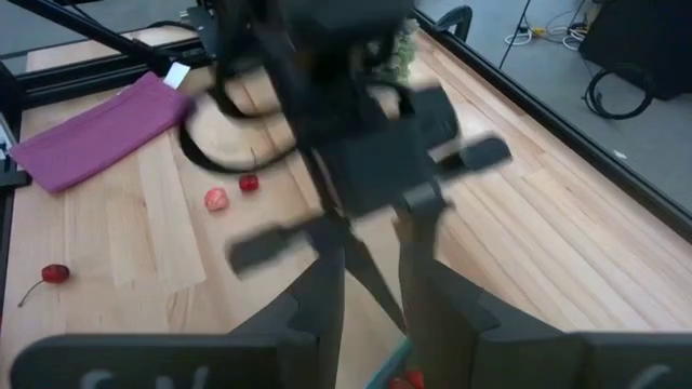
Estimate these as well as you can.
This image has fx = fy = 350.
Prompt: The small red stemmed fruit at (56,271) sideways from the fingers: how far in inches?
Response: left: 12

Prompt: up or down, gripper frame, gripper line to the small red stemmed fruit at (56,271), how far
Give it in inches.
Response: down: 6

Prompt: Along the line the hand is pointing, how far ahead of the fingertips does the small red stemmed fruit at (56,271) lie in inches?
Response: 9

